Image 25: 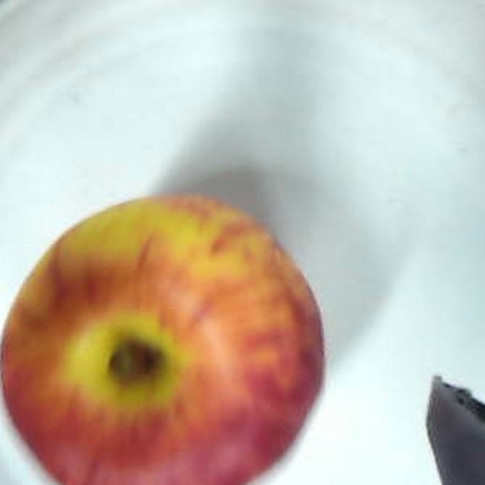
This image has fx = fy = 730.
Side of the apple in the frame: left.
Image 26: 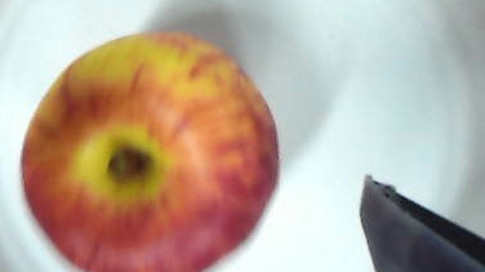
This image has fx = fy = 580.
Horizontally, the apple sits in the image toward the left.
